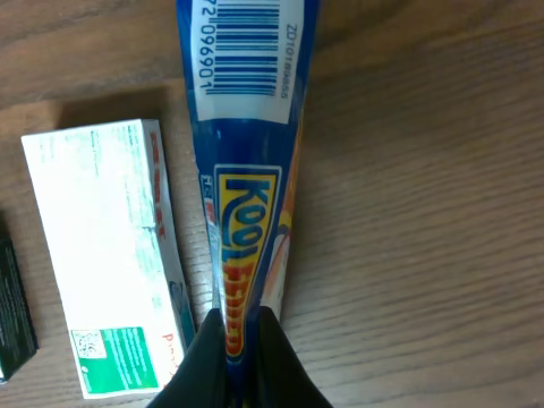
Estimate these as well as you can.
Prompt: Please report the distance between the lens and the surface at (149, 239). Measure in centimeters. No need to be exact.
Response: 14 cm

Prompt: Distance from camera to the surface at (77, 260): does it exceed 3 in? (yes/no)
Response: Yes

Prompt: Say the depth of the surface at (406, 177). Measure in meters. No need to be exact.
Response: 0.17 m

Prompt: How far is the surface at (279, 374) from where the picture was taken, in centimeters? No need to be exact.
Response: 6 cm

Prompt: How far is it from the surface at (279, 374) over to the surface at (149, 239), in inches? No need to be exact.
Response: 4 in

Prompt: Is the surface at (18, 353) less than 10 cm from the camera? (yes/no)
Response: No

